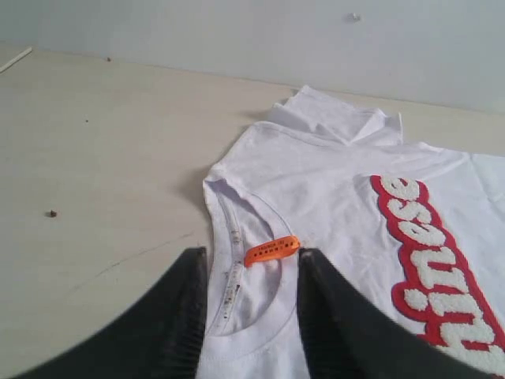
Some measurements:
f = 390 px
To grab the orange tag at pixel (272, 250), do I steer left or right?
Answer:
The orange tag at pixel (272, 250) is positioned to the gripper's right.
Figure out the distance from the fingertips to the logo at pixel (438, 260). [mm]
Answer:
Measured at the fingertips, my distance to the logo at pixel (438, 260) is 310 mm.
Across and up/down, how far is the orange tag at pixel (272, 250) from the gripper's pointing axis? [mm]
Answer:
To center the orange tag at pixel (272, 250) on the tool axis, the gripper moves 17 mm right and 110 mm down.
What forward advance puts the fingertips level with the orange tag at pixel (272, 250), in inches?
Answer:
The remaining forward travel before the fingers are even with the orange tag at pixel (272, 250) is 7.5 in.
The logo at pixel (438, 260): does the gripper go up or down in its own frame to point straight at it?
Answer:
For pointing at the logo at pixel (438, 260), the required vertical shift in the gripper's frame is down.
